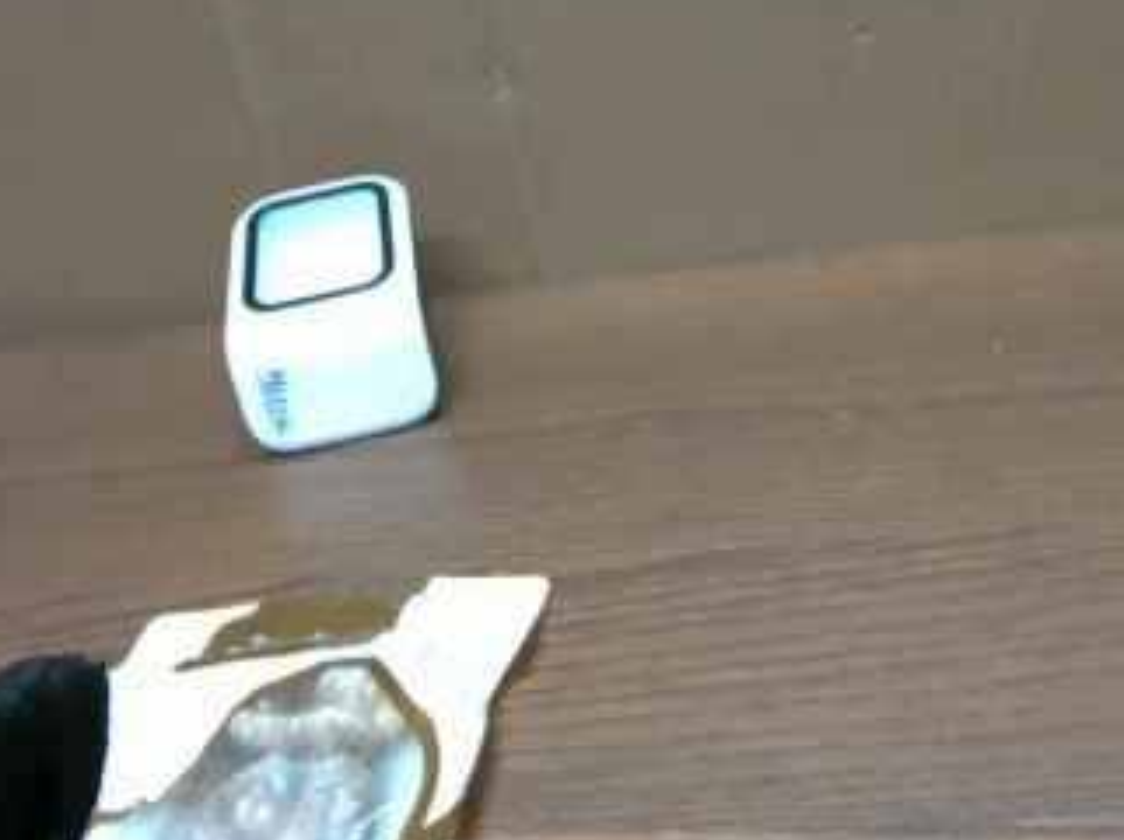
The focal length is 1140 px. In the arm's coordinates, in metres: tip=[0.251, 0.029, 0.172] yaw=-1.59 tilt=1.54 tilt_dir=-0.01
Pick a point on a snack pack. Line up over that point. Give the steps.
Snack pack: at (295, 715)
Where the gripper would land: below the picture
Error right in the picture ≈ -0.135 m
Error up in the picture ≈ 0.177 m
Picture right, in the arm's axes = (cos(yaw), sin(yaw)) = (cos(-1.59), sin(-1.59)) = (-0.019, -1.000)
Picture up, in the arm's axes = (-sin(yaw), cos(yaw)) = (1.000, -0.019)
Move = error right × picture right + error up × picture up = -0.135 × (-0.019, -1.000) + 0.177 × (1.000, -0.019) = (0.180, 0.132) m
Target = tip + move = (0.251, 0.029) + (0.180, 0.132) = (0.431, 0.161) m
Distance to move = √(0.180² + 0.132²) = 0.223 m
Lined up to begin with (within 0.02 m)? 0.223 ≥ 0.02, so no
